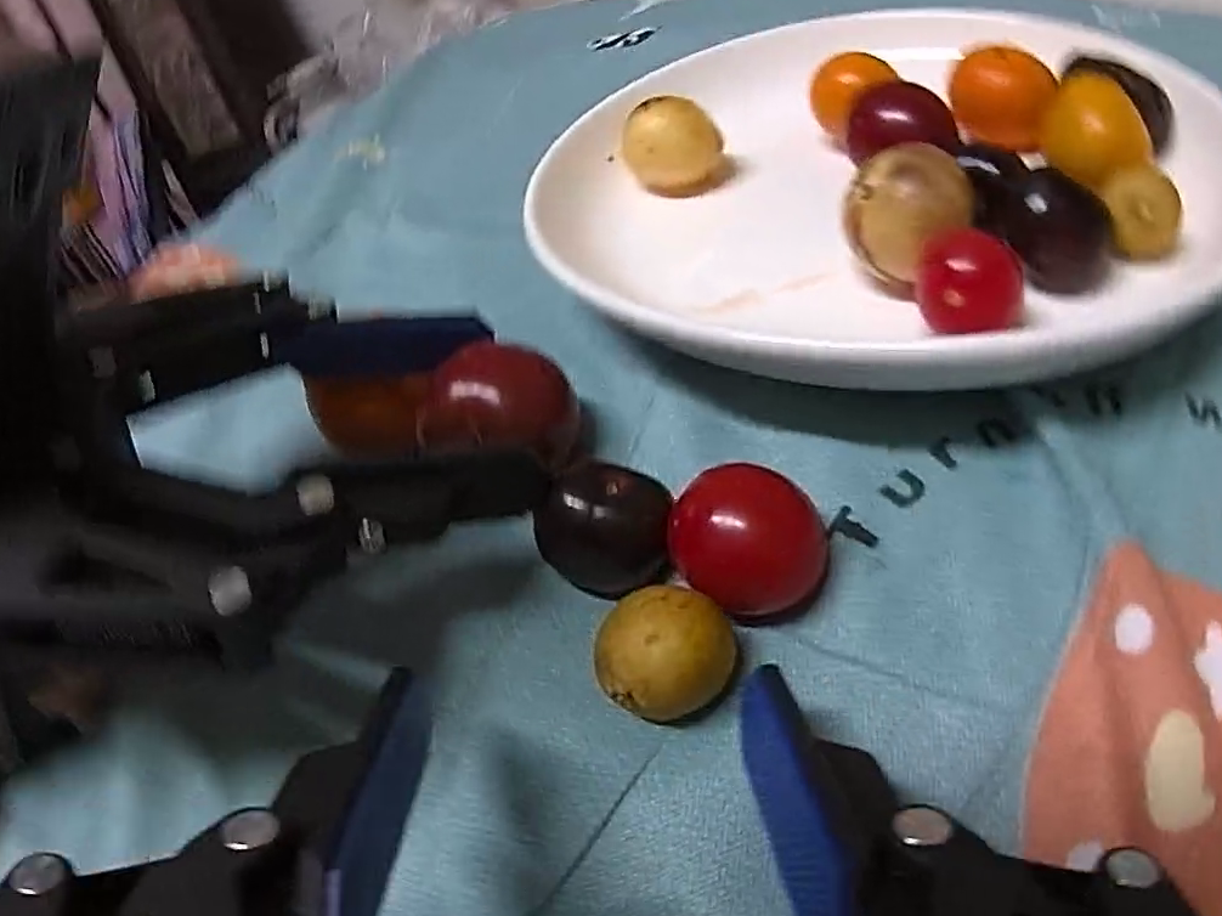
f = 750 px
**The orange at [997, 89] and the dark fruit at [599, 521]: which is further from the camera?**
orange

**I'd like to know the distance between the dark fruit at [599, 521] and the orange at [997, 89]. Report lengths in centimeters. No need to be exact. Just the number.**
21

**What's the minimum gripper opening that fits around the dark fruit at [599, 521], in centimeters? No need to be exact. Just the number.**
3

**Could you work out the distance between the cherry tomato at [748, 538] and the white plate at [741, 275], in centimeters? No need to be exact. Just the number.**
11

